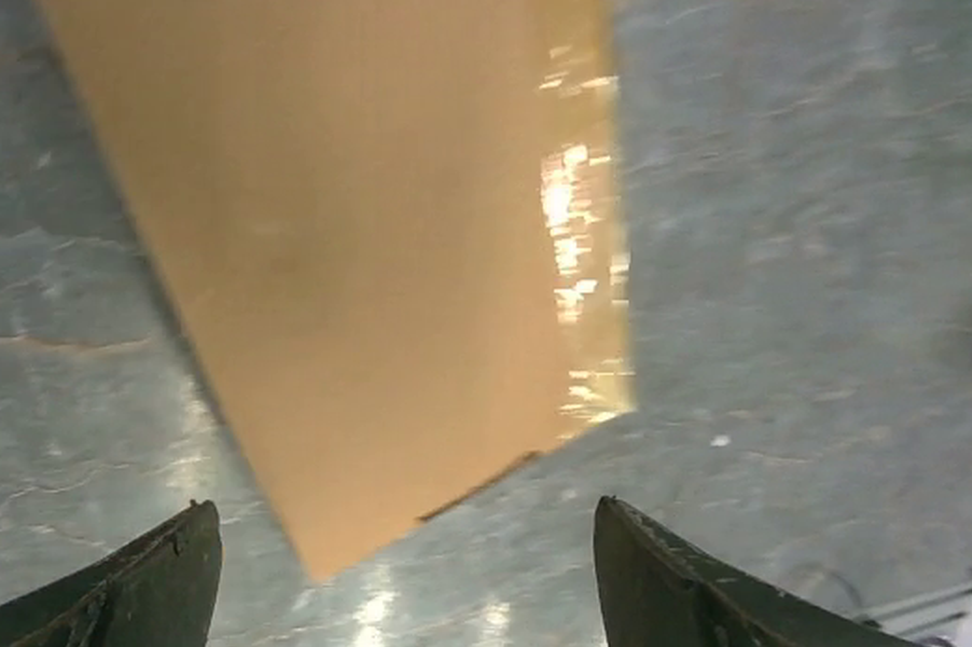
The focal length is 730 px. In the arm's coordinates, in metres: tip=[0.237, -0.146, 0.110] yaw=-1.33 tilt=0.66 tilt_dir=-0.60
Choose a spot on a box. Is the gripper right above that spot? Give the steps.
Box: at (364, 166)
Where the gripper would land: (285, 411)
Error right in the image ≈ 0.025 m
Error up in the image ≈ 0.063 m
Image right, in the arm's axes = (cos(yaw), sin(yaw)) = (cos(-1.33), sin(-1.33)) = (0.238, -0.971)
Image up, in the arm's axes = (-sin(yaw), cos(yaw)) = (0.971, 0.238)
Move = error right × image right + error up × image up = 0.025 × (0.238, -0.971) + 0.063 × (0.971, 0.238) = (0.067, -0.009) m
New position = tip + move = (0.237, -0.146) + (0.067, -0.009) = (0.304, -0.155) m
Length of the move = √(0.067² + (-0.009)²) = 0.068 m
Lined up (within 0.02 m)? 0.068 ≥ 0.02, so no
